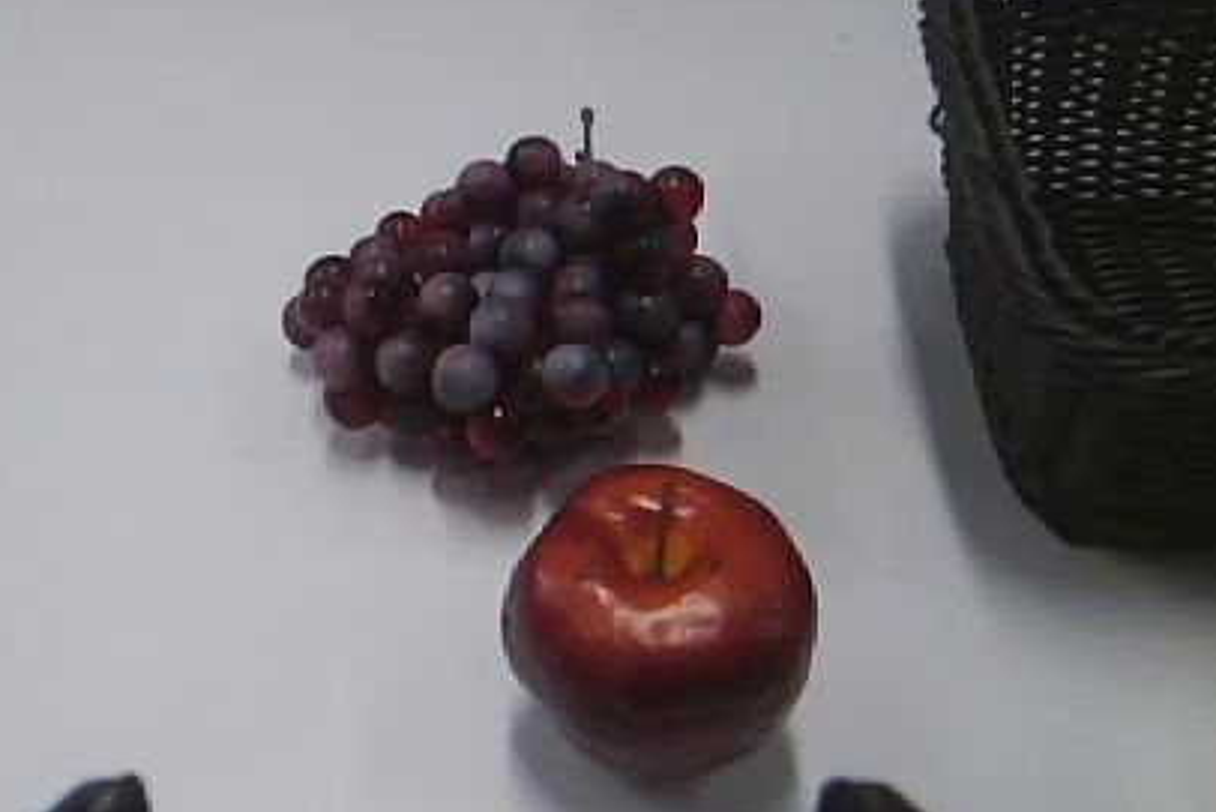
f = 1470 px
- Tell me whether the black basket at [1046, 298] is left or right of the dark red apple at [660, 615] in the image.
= right
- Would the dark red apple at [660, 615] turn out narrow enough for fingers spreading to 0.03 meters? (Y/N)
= N
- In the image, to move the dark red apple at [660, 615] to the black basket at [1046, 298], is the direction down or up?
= up
